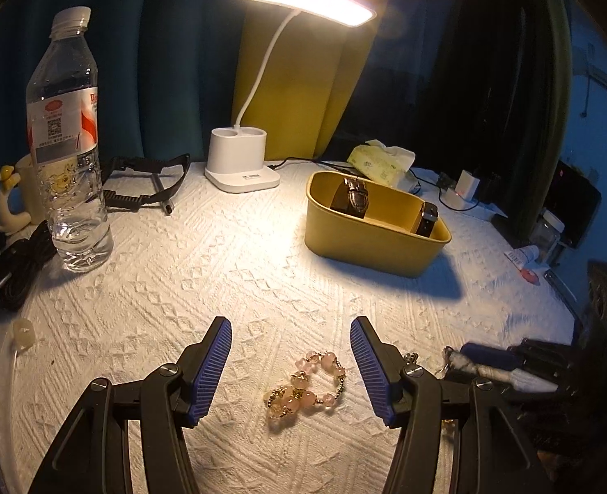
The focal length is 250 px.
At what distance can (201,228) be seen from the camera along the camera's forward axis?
0.832 ft

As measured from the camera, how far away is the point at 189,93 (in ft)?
1.040

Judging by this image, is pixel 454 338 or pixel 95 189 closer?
pixel 95 189

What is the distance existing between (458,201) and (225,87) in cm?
51.8

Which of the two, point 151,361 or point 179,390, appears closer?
point 179,390

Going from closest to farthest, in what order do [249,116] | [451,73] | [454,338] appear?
[454,338], [249,116], [451,73]

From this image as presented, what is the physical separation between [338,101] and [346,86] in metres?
0.036

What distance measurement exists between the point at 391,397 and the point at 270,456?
0.089m

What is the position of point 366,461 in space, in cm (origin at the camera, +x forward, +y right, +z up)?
(10.7, 4.0, -12.8)

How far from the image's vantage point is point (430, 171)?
2.259 ft

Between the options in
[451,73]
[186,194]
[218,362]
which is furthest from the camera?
[451,73]

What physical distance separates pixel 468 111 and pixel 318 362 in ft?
3.619

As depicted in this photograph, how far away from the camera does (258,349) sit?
0.161 m

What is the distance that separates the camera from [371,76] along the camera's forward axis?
0.618m

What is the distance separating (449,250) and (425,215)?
14.3 cm

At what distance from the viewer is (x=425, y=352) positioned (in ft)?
0.604

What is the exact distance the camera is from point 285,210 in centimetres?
32.4

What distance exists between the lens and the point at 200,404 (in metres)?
0.066

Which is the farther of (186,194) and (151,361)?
(186,194)

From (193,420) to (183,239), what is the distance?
8.03 inches

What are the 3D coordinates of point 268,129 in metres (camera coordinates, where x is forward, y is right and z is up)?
(0.419, -0.062, 0.213)

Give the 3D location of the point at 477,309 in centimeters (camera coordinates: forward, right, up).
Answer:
(24.0, 20.6, -7.1)

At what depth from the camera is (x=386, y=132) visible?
718mm
